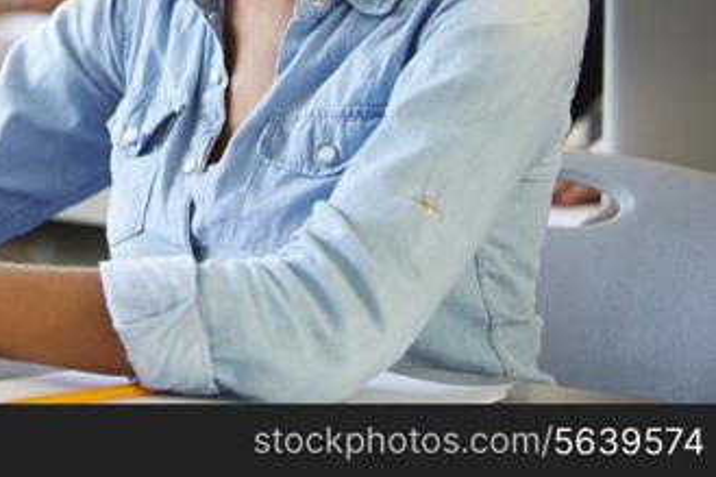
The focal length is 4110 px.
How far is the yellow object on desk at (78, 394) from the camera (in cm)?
248.3
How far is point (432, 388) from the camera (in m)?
2.534
